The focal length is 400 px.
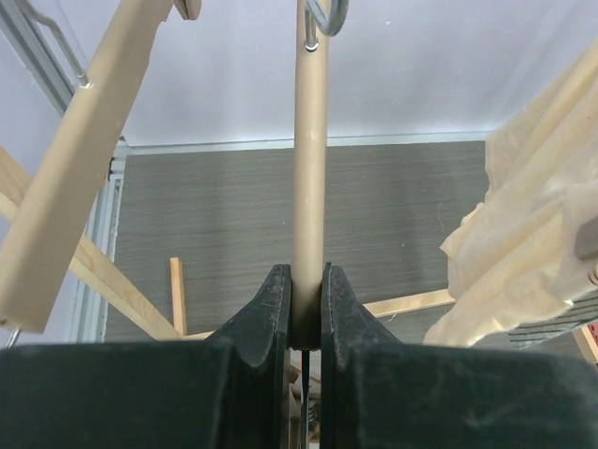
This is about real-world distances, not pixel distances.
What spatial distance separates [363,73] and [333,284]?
1.994ft

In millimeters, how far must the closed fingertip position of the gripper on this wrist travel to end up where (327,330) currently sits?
63

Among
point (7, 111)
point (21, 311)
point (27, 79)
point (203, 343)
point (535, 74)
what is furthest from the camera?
point (535, 74)

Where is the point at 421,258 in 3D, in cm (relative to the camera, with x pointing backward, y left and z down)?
(-66.2, -20.3, 5.6)

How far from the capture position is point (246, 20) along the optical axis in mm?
554

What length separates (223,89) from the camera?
65.4 centimetres

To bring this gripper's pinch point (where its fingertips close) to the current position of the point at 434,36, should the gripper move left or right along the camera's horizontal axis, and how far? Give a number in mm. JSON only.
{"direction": "right", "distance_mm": 204}

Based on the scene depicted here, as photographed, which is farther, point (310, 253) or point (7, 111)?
point (7, 111)

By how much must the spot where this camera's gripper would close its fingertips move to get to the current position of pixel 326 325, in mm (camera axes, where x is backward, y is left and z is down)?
(60, -5, 4)

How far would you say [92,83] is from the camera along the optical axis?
165 millimetres

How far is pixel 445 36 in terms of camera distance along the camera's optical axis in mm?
609

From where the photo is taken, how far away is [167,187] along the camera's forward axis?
2.310 feet

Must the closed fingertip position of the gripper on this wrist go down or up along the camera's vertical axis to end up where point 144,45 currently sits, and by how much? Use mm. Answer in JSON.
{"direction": "up", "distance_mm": 99}

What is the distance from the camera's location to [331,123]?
2.469ft

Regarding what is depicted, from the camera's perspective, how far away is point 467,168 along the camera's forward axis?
752mm

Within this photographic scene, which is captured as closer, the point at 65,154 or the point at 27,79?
the point at 65,154

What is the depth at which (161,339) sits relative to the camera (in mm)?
467

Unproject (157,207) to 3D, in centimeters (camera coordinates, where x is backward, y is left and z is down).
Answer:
(-68.5, 23.8, -2.9)

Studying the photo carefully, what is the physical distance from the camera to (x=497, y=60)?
2.150 feet

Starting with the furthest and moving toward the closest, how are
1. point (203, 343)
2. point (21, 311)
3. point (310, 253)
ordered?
point (21, 311) > point (310, 253) > point (203, 343)

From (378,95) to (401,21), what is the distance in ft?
0.460

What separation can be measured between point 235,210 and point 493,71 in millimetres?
498

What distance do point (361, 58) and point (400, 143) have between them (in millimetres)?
203

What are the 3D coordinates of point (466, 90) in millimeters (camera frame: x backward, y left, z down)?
(-707, -297, -237)

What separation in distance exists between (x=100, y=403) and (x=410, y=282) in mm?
645

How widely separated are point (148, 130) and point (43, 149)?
179 millimetres

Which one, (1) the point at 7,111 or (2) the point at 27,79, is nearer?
(1) the point at 7,111
